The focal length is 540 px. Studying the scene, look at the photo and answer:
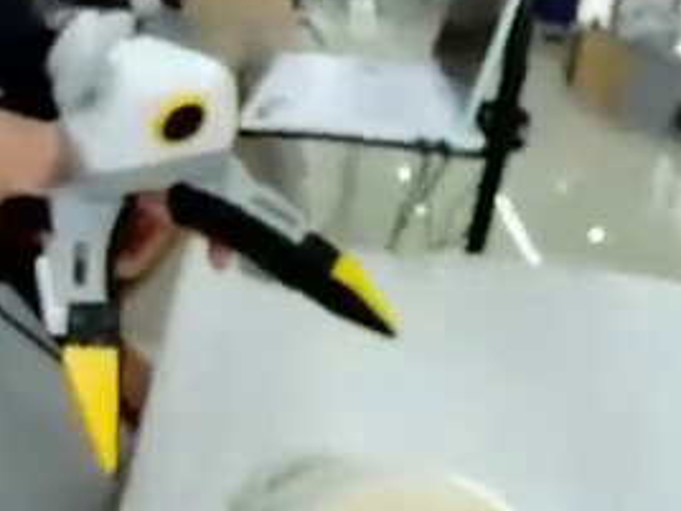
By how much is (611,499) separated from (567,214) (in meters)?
2.786

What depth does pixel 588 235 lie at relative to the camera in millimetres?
2765

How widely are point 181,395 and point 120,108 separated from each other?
28.8cm

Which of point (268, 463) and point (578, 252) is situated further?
point (578, 252)

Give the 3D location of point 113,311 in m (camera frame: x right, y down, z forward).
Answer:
(-0.089, 0.021, 0.198)

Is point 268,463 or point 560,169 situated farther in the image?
point 560,169

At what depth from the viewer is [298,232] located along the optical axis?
0.285 m

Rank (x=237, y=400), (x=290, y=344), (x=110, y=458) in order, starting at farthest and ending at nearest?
(x=290, y=344) > (x=237, y=400) > (x=110, y=458)

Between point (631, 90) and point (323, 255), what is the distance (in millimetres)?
5403

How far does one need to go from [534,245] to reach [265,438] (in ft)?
7.910

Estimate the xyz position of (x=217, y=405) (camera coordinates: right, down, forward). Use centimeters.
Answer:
(-10.0, 12.4, 42.5)

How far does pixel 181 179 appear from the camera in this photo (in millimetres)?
255

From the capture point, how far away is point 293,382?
0.459 m

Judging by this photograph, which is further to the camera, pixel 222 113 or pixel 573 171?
pixel 573 171

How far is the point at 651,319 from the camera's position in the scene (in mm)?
630

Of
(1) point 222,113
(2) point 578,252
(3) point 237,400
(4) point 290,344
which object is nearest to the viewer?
(1) point 222,113

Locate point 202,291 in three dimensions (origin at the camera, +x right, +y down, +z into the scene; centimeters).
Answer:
(-14.4, 3.6, 55.2)

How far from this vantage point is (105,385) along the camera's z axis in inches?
7.04

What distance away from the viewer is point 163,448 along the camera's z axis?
14.91 inches

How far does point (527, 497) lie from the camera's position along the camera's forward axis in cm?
38.7

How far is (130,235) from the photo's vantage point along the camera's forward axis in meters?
0.276

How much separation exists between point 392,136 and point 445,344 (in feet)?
0.745

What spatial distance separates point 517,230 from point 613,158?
1.966 metres
